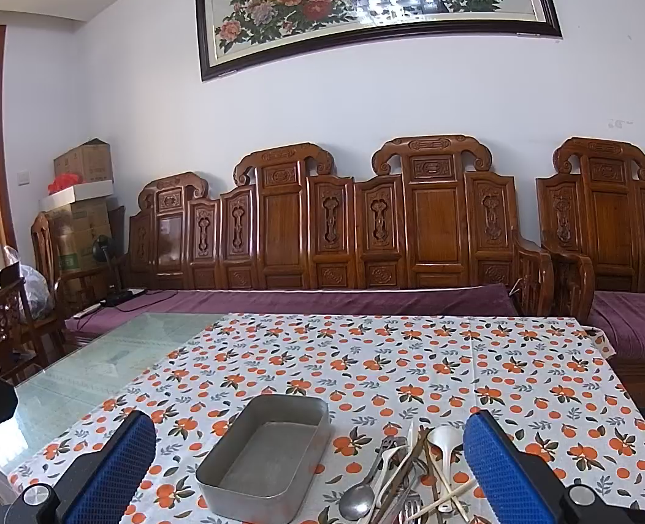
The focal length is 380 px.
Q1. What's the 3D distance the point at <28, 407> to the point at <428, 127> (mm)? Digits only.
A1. 1744

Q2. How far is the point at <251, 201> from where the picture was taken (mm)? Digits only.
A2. 1849

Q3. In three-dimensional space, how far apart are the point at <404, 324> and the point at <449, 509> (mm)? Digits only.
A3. 590

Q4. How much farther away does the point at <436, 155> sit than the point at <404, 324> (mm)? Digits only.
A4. 628

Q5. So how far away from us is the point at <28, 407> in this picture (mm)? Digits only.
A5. 619

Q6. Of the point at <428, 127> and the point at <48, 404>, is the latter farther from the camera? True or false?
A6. false

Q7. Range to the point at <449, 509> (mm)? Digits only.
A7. 338

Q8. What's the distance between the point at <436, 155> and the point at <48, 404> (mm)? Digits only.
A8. 1619

